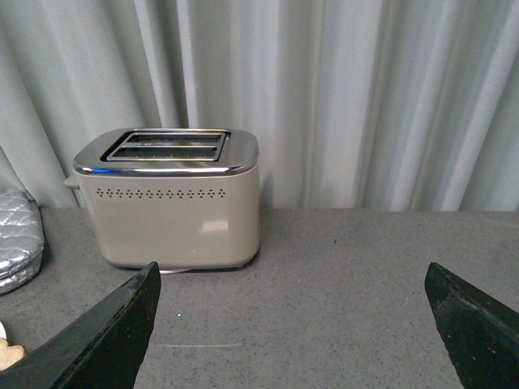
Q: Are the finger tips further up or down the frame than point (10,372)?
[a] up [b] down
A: [a] up
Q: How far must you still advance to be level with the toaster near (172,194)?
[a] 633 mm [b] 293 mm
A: [b] 293 mm
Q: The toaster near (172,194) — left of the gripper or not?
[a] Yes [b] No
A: [a] Yes
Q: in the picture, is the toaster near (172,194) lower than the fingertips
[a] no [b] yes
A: [a] no
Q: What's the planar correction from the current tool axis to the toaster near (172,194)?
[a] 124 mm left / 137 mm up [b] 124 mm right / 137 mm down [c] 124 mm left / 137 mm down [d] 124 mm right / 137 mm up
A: [c] 124 mm left / 137 mm down
